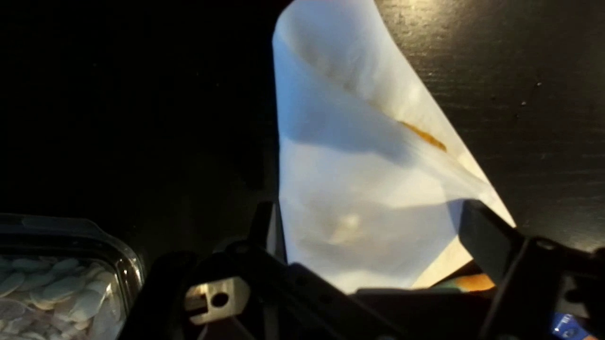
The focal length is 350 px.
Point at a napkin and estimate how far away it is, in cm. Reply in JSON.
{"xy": [375, 188], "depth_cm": 16.3}
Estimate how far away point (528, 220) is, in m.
0.199
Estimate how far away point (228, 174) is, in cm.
17.4
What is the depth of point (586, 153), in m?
0.186
